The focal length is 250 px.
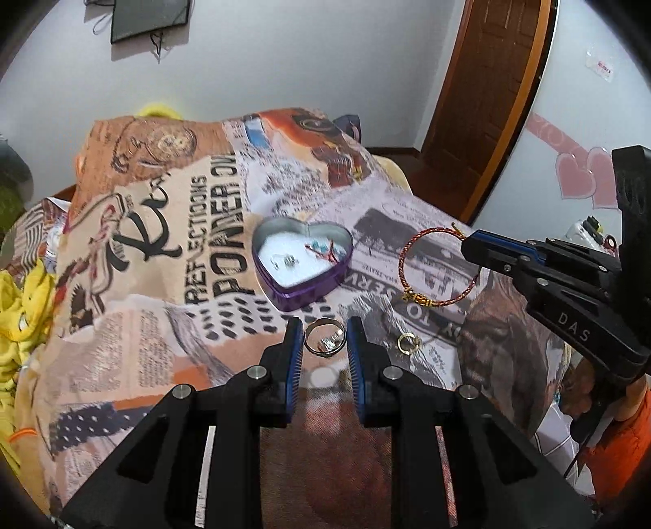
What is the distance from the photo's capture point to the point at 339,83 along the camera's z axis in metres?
1.309

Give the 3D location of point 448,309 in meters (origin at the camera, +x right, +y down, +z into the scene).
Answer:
(0.123, 0.047, 0.228)

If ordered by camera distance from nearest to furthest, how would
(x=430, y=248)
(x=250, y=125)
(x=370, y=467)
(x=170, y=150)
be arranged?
1. (x=370, y=467)
2. (x=430, y=248)
3. (x=170, y=150)
4. (x=250, y=125)

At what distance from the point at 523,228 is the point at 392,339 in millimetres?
1115

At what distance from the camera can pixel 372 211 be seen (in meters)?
0.335

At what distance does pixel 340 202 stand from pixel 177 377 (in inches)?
11.51

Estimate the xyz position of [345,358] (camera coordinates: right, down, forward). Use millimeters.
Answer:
(16, 78, 193)

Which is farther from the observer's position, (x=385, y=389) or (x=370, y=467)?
(x=370, y=467)

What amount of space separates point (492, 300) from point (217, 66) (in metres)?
1.451

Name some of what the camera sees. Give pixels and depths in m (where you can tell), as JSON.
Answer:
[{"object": "wooden door", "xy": [488, 81], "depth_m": 1.165}, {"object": "small gold ring", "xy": [407, 342]}, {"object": "bracelet", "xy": [411, 261]}, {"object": "silver ring", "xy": [324, 343]}, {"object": "purple heart-shaped tin", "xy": [303, 281], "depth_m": 0.204}, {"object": "newspaper-print bedspread", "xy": [163, 285], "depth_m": 0.200}]

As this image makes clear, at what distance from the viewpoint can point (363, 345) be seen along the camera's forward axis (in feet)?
0.321

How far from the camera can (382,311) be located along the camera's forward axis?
224 mm

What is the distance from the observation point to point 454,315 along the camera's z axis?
22.2 centimetres

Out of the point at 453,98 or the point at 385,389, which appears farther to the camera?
the point at 453,98

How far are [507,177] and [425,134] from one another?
122.7cm

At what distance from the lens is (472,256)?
149mm

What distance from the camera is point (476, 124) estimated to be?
1.420m

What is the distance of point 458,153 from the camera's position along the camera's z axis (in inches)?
65.37
